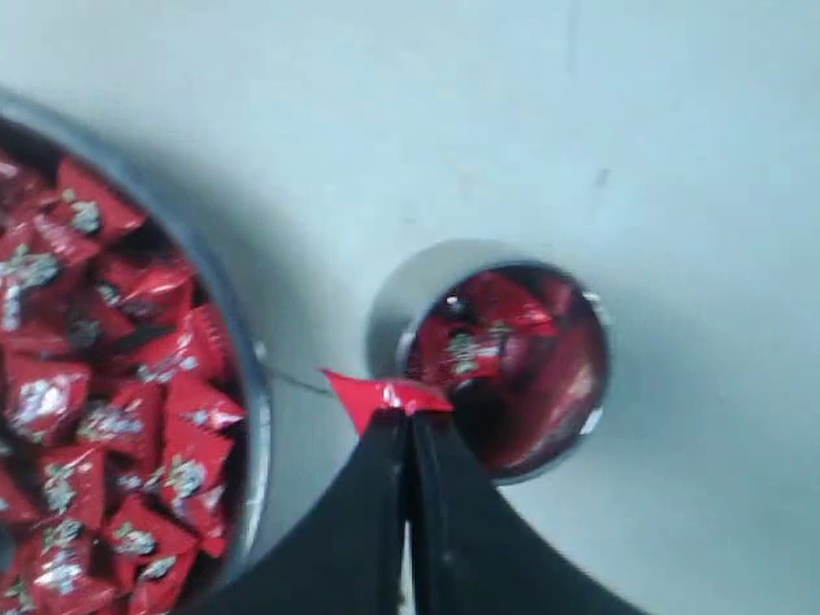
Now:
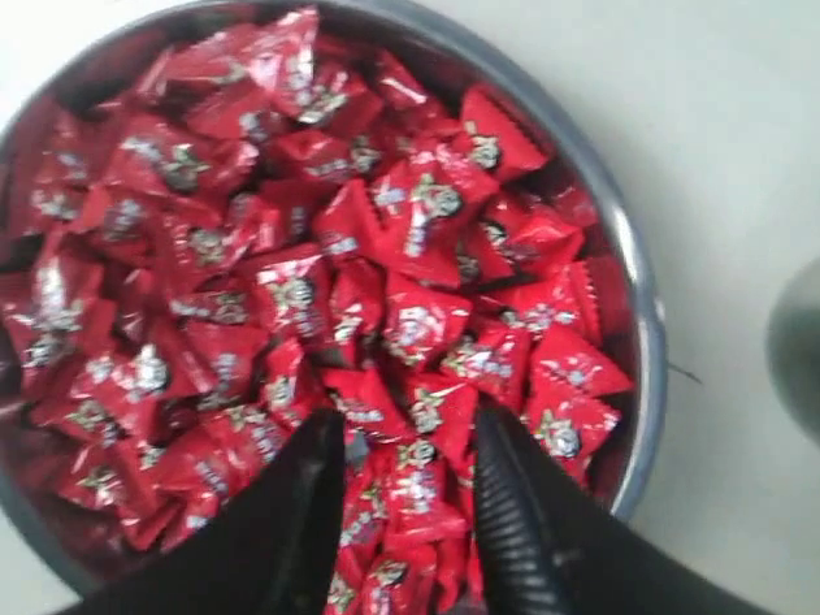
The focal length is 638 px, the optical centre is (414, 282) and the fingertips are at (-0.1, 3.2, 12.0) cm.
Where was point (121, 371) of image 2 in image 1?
out of view
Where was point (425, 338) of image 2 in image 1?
[48, 411]
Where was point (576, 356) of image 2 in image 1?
[199, 398]
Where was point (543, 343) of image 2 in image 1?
[171, 392]
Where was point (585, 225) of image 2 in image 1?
[191, 275]
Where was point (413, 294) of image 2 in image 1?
[32, 368]
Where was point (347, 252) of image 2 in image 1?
out of view
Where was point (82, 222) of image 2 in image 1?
out of view
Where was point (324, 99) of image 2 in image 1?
out of view
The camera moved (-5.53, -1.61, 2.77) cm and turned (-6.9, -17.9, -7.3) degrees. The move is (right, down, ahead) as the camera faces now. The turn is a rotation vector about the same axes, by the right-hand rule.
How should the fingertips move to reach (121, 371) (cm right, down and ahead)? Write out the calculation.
In image 1: out of view, so can't triangulate
Depth by eye ≈ 22.9 cm
Right of the camera = (x − centre x) × depth / focal length = (121 − 414) × 22.9 / 638 = -10.5 cm
Down from the camera = (y − centre y) × depth / focal length = (371 − 282) × 22.9 / 638 = 3.2 cm
Offset = (right, down, depth) − fingertips = (-10.5, 3.2, 22.9) − (-0.1, 3.2, 12.0) = (-10.4, 0.0, 10.9) cm
Is that point where the fingertips would close? no
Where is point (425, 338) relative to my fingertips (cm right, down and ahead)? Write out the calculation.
In image 1: (48, 411)
Lens distortion: small
Corrected for the turn = (48, 411) rotated by (6.9, 17.9, 7.3) degrees = (275, 292)
Parallax in x = 275 − 425 = -150 px
Pixels from centre = 275 − 414 = -139 px
Depth = (focal length × move right − pixels from centre × move ahead) / parallax = (638 × (-5.53) − (-139) × 2.77) / (-150) = (-3528.14 − (-385.03)) / (-150) = -3143.11 / (-150) = 21.0 cm
Right of the camera = (x − centre x) × depth / focal length = (425 − 414) × 21.0 / 638 = 0.4 cm
Down from the camera = (y − centre y) × depth / focal length = (338 − 282) × 21.0 / 638 = 1.8 cm
Offset = (right, down, depth) − fingertips = (0.4, 1.8, 21.0) − (-0.1, 3.2, 12.0) = (0.5, -1.4, 9.0) cm
Is that point where the fingertips would close? no
